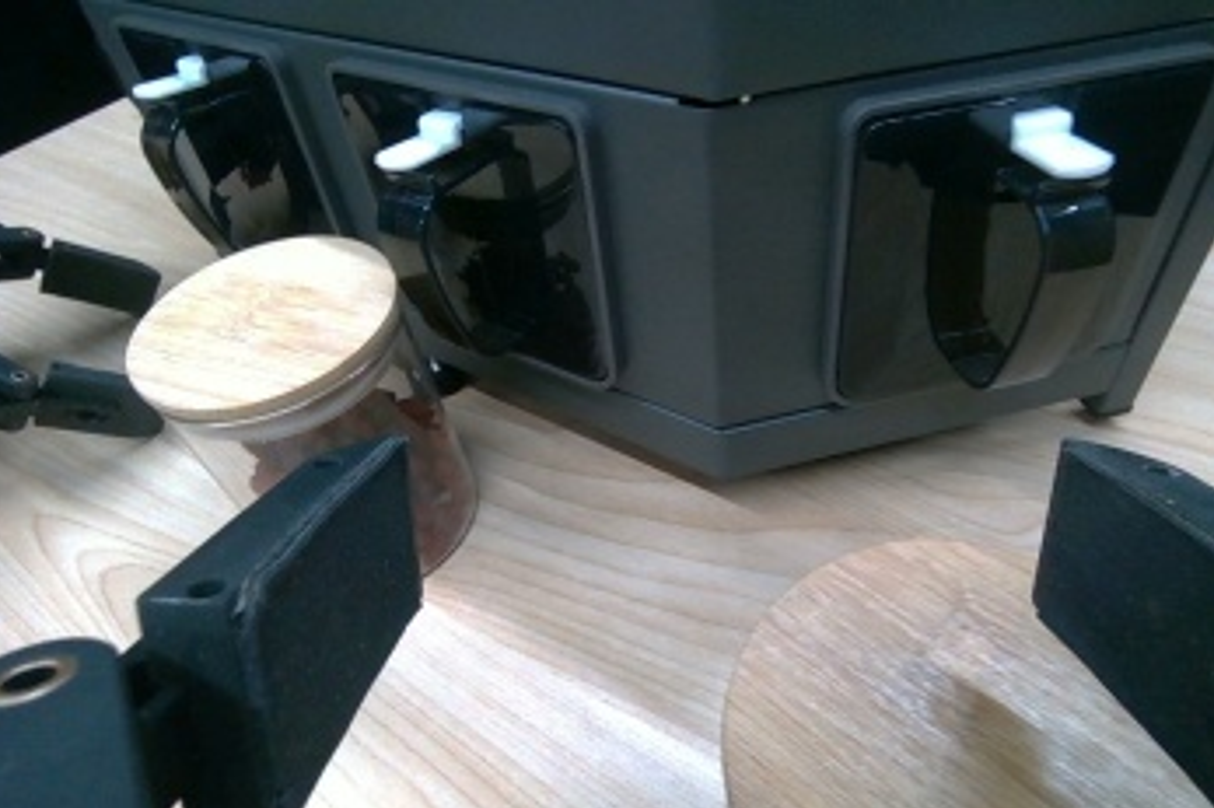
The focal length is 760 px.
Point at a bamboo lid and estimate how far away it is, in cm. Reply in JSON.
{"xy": [278, 323], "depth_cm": 18.8}
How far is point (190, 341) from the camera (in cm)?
18.6
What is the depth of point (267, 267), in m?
0.205
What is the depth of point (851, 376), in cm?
19.7
